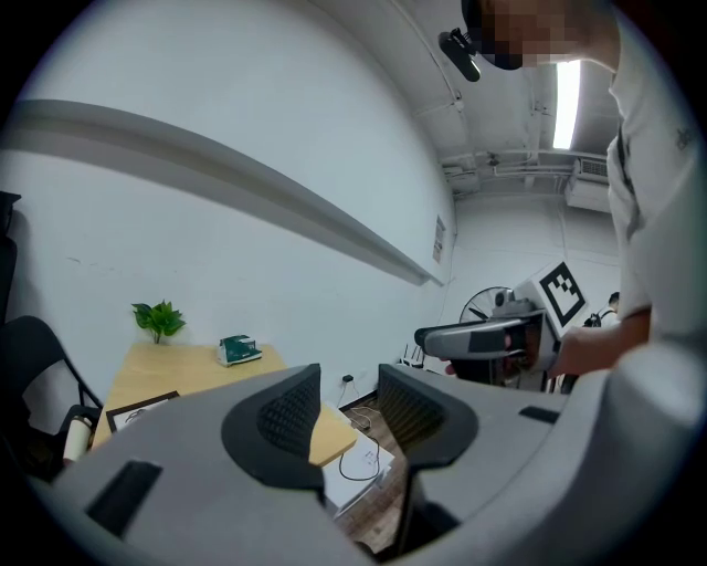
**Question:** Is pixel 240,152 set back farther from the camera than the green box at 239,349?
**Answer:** No.

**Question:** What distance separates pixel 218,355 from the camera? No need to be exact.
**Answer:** Depth: 492 mm.

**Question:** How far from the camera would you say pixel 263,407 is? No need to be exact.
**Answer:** Depth: 60 mm.

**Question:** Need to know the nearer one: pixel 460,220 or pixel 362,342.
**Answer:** Pixel 362,342 is nearer.

